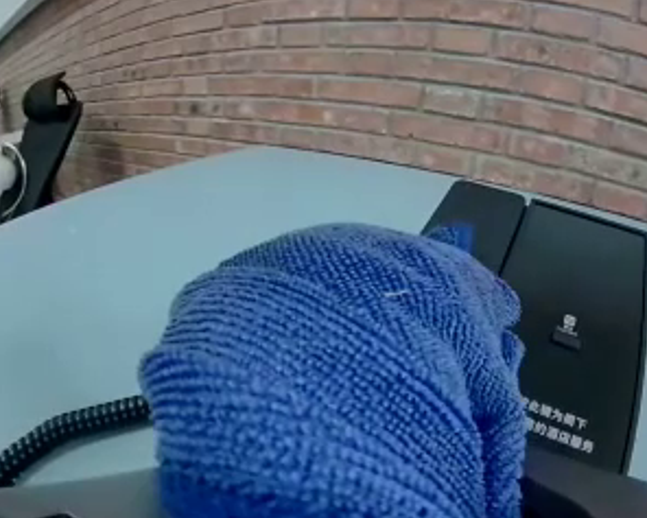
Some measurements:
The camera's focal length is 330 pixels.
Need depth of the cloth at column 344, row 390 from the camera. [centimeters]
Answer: 5.7 centimeters
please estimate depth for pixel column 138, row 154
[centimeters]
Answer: 114.7 centimeters
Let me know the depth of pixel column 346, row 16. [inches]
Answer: 23.4 inches
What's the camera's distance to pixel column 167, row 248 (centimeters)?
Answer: 34.9 centimeters
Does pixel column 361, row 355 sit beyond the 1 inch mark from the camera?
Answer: Yes
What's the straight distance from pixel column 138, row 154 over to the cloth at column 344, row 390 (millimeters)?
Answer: 1345 millimeters
